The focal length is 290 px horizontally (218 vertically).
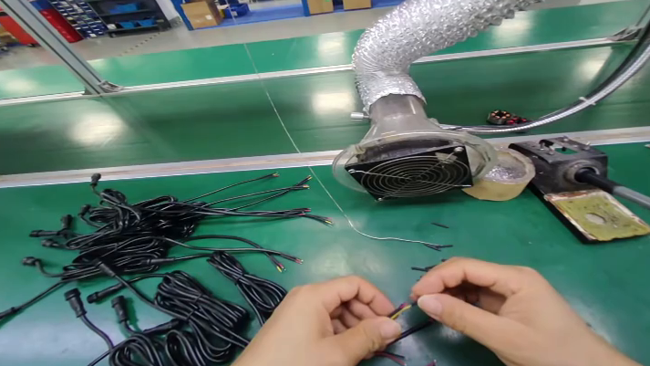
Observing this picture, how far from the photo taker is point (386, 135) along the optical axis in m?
0.269

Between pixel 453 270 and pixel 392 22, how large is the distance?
1.069 feet

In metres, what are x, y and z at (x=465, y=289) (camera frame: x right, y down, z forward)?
(0.117, 0.112, 0.269)

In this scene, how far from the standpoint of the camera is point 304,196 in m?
0.427

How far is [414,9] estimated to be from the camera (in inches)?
10.06

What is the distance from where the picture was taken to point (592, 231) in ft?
1.061

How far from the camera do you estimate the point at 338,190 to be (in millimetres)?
440

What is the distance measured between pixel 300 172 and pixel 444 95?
1.431 ft

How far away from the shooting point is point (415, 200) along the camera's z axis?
0.400 meters

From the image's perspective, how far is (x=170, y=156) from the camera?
92.3 cm

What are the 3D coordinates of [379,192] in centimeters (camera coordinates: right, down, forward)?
(6.6, 1.3, 36.0)

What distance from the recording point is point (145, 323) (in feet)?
1.185

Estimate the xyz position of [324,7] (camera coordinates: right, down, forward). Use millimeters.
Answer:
(-19, -3323, 3502)

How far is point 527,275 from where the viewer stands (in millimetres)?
215
